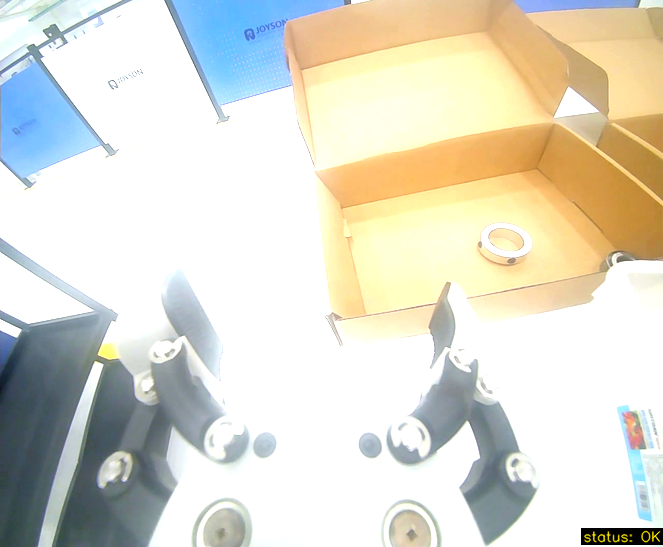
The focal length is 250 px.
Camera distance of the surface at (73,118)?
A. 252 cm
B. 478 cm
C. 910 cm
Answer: A. 252 cm
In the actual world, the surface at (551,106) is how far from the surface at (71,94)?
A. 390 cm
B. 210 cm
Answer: A. 390 cm
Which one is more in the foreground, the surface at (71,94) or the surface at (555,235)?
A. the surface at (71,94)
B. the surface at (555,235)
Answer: B. the surface at (555,235)
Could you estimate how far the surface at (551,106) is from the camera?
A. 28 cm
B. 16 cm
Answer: A. 28 cm
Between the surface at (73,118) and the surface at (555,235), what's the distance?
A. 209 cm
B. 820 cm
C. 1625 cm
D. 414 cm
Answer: D. 414 cm
